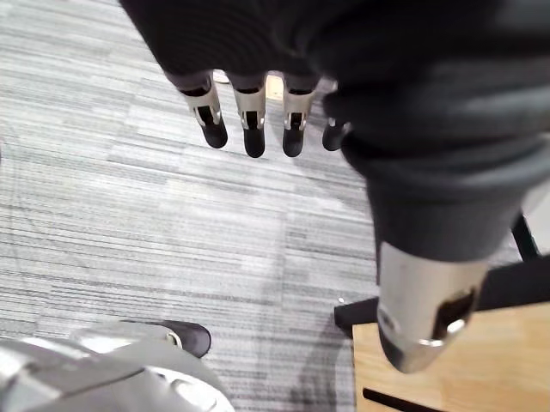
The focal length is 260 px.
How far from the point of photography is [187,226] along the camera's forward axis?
2.305 feet

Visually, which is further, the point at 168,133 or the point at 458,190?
the point at 168,133

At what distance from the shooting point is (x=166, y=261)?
25.56 inches

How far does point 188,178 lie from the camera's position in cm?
77.0

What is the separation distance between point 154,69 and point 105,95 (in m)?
0.204

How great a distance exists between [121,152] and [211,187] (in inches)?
10.73

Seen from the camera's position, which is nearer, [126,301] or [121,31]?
[126,301]

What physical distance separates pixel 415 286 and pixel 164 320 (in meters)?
0.649

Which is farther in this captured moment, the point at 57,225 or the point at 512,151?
the point at 57,225

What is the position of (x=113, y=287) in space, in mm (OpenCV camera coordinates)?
(-386, 168, 598)

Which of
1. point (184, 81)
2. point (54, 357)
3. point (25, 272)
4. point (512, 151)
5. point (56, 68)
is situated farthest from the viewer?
point (56, 68)

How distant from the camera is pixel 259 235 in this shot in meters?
0.743

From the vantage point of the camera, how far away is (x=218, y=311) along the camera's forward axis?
2.072 feet

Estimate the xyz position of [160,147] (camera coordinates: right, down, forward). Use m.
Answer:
(-0.372, -0.203, 0.793)

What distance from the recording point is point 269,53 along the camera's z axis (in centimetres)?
7.4

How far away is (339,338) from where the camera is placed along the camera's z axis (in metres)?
0.675

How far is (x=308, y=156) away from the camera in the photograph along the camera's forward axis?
3.064 feet

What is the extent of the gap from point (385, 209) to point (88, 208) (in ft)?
2.580

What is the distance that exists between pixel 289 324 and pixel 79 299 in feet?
1.573

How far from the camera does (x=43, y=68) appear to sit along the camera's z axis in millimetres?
809

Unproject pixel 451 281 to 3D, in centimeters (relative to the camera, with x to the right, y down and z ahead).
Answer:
(4.1, 1.6, 6.3)

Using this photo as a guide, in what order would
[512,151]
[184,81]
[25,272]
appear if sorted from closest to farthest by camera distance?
[512,151]
[184,81]
[25,272]

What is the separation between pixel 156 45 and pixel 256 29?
0.032 m
